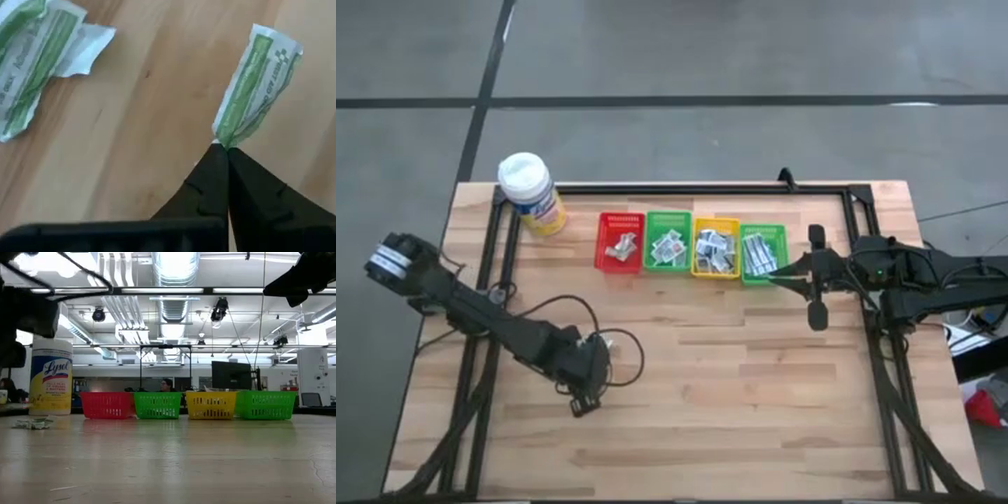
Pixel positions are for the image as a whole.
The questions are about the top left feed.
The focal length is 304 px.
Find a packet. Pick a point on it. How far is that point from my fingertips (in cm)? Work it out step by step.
Where the fingertips would meet: pixel (229, 159), depth ~ 11.0 cm
Packet: pixel (225, 136), depth ~ 10.6 cm
Ahead = object depth - fingertip depth = 10.6 - 11.0 = -0.4 cm
Right of the fingertips ~ -0.2 cm
Down from the fingertips ~ -0.9 cm
Straight-line distance = sqrt(ahead**2 + right**2 + down**2) = sqrt((-0.4)**2 + (-0.2)**2 + (-0.9)**2) = 1.0 cm
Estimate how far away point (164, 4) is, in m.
0.118
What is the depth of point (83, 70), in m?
0.112
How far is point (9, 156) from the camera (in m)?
0.118
